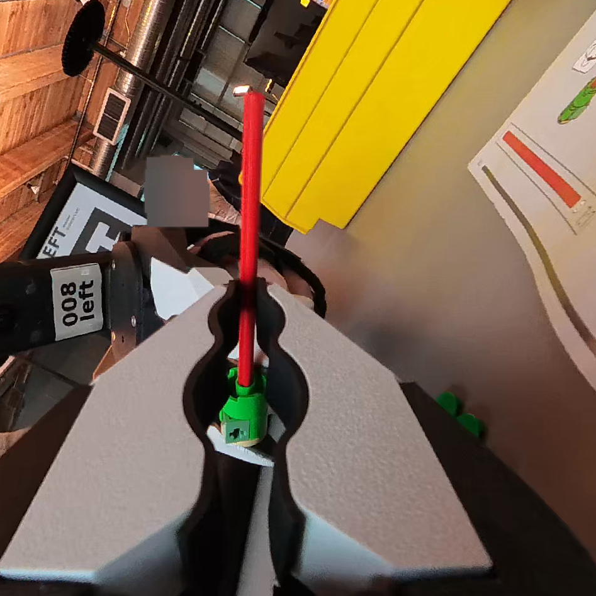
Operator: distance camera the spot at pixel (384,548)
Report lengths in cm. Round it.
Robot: About 7 centimeters
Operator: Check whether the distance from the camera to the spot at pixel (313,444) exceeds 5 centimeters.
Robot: Yes
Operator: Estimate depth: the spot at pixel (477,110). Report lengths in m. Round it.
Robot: About 0.31 meters
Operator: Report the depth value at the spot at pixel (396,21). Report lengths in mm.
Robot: About 365 millimeters
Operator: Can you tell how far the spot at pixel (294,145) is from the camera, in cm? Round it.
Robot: About 41 centimeters
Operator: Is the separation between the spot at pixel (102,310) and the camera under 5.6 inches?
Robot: No
